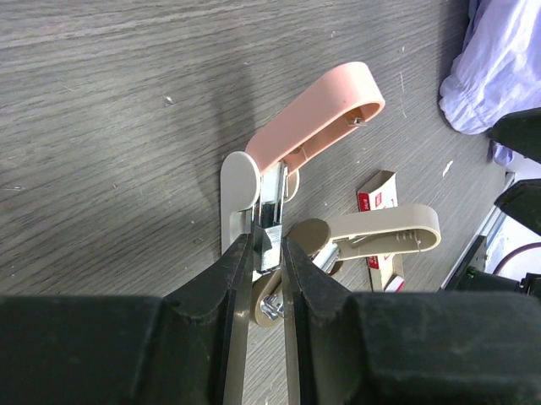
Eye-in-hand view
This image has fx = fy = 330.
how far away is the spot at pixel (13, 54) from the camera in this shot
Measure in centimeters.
9.7 cm.

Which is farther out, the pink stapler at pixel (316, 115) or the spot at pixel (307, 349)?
The pink stapler at pixel (316, 115).

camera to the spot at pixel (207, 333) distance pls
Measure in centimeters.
4.7 cm.

